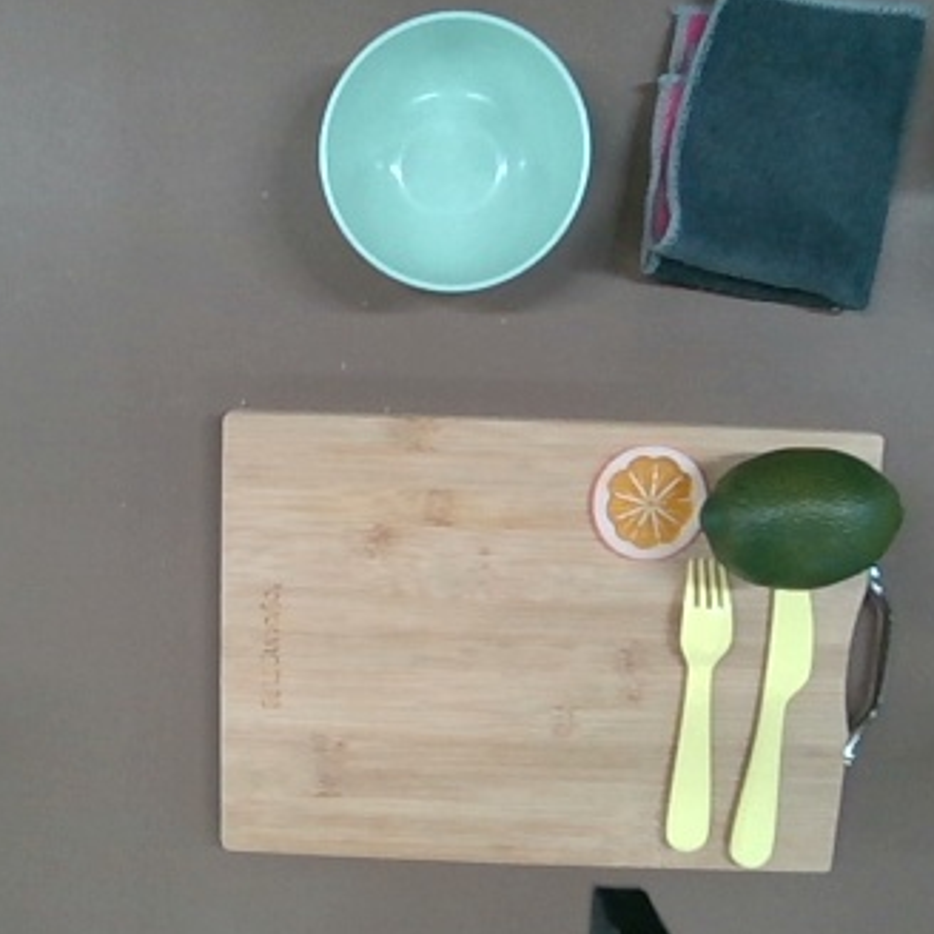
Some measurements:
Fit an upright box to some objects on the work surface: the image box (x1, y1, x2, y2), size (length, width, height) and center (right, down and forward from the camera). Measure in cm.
- mint green bowl: [319, 11, 592, 293]; [11.7, 11.7, 4.7]; [-0.7, -14.3, 52.3] cm

